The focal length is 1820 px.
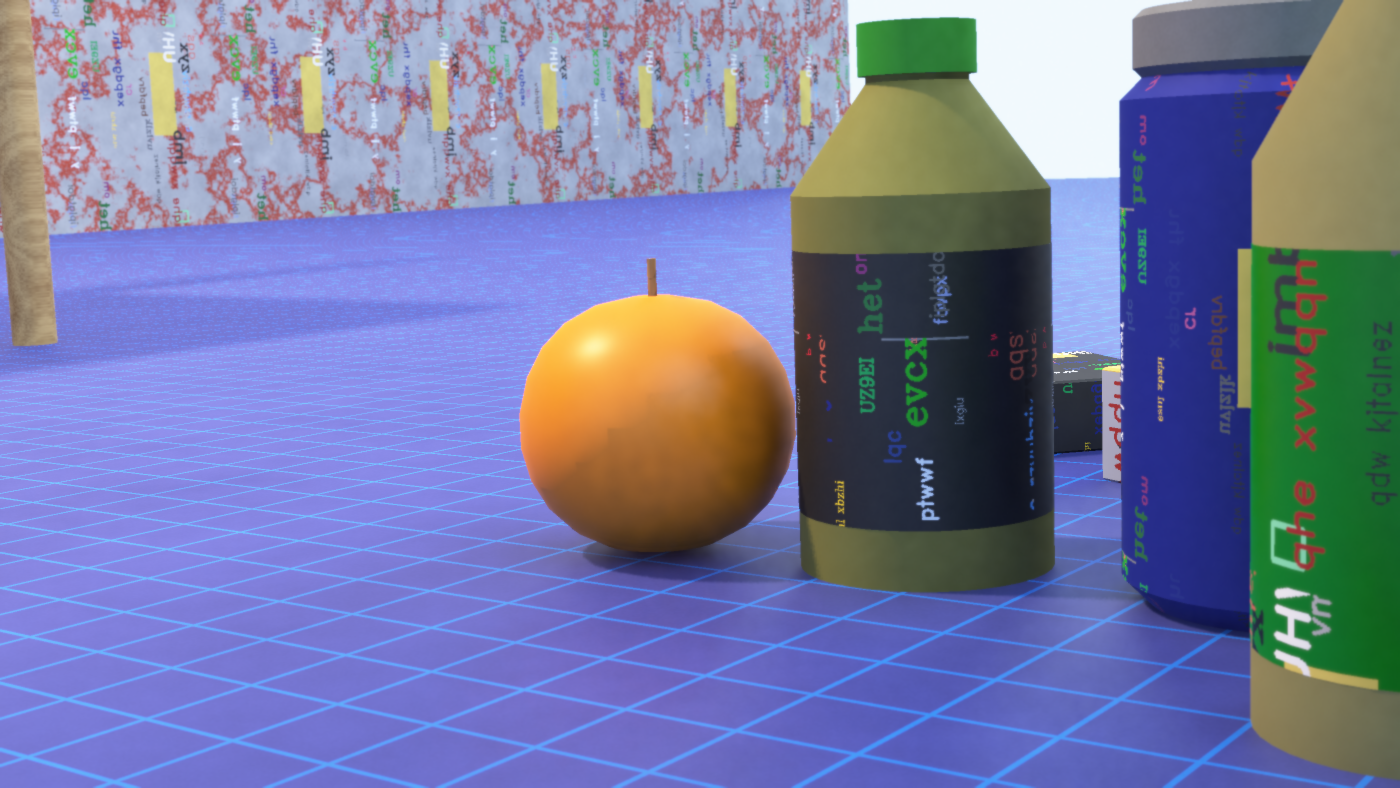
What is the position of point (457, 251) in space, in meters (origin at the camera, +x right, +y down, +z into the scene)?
(-0.298, -0.175, 2.241)

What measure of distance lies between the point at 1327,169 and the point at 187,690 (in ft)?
0.806

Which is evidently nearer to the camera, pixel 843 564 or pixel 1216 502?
pixel 1216 502

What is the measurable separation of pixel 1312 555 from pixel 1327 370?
0.032m

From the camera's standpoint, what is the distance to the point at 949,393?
1.423 ft

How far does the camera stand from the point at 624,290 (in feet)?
4.854

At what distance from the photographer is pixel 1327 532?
0.998 ft

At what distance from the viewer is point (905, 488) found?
438 mm

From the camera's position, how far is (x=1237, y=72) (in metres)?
0.379

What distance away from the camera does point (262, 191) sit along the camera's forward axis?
3911mm

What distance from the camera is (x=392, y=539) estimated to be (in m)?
0.526

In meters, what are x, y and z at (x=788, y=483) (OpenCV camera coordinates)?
(0.029, 0.029, 0.592)

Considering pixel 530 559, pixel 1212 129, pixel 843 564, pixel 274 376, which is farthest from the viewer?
pixel 274 376

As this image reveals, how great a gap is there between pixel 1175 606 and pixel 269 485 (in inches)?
13.23

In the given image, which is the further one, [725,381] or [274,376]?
[274,376]

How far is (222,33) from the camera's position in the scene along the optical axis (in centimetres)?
380.6

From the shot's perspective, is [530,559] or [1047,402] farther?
[530,559]

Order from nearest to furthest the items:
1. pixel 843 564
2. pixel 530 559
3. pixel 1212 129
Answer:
pixel 1212 129
pixel 843 564
pixel 530 559

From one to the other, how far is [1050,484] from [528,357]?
0.576 meters

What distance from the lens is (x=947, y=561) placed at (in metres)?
0.439

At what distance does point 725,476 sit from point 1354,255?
204 millimetres

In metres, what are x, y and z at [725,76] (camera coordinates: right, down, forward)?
(0.073, -0.914, 5.244)

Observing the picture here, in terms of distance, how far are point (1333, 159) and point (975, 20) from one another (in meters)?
0.167
